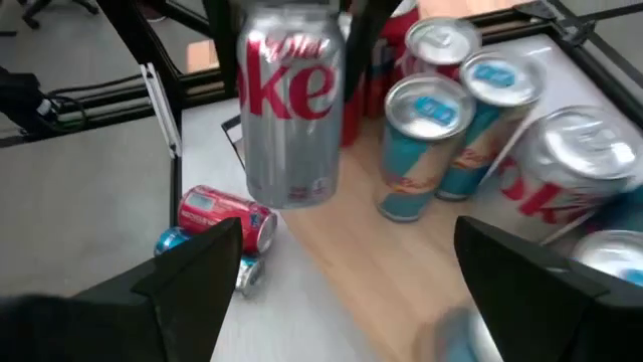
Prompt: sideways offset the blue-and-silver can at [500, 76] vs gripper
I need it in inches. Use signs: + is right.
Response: 4.2

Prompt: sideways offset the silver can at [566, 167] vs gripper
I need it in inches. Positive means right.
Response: 5.1

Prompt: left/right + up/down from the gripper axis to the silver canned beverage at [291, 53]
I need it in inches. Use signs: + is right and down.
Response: (-1.0, -2.3)

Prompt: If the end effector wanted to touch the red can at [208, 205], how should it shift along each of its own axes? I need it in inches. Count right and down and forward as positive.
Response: (-6.1, 4.8, 11.2)

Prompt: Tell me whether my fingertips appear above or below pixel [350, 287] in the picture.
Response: above

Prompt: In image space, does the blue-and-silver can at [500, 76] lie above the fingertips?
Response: yes

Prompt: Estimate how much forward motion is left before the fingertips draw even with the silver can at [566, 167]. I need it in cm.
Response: 8.0

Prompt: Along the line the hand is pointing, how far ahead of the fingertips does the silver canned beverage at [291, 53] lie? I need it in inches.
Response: 3.2

